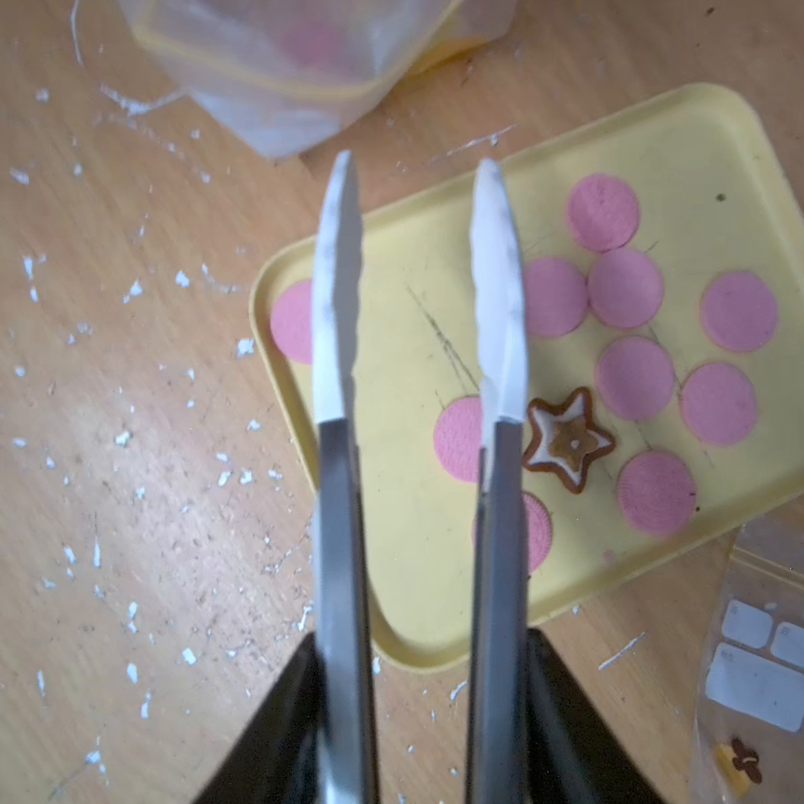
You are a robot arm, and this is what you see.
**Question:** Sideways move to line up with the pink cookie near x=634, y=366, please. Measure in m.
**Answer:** right by 0.122

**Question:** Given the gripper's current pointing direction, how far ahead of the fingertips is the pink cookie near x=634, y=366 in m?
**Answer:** 0.171

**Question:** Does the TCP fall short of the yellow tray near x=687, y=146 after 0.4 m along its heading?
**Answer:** no

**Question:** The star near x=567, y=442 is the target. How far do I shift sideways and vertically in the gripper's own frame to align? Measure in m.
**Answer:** right by 0.078, down by 0.034

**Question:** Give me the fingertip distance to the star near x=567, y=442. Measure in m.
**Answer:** 0.159

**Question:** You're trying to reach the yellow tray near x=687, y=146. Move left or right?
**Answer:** right

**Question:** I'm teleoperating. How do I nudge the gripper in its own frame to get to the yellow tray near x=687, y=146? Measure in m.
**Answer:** right by 0.161, up by 0.093, forward by 0.240

